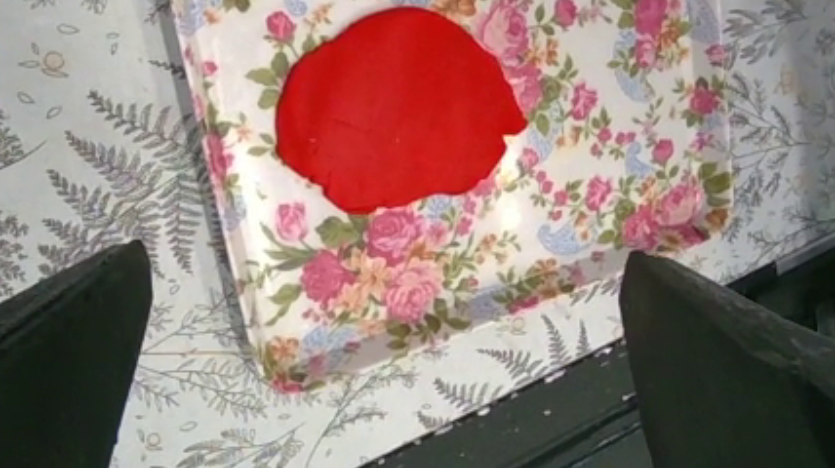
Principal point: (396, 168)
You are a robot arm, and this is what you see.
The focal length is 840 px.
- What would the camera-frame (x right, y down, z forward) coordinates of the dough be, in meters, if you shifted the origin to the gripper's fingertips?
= [0.003, -0.048, 0.257]
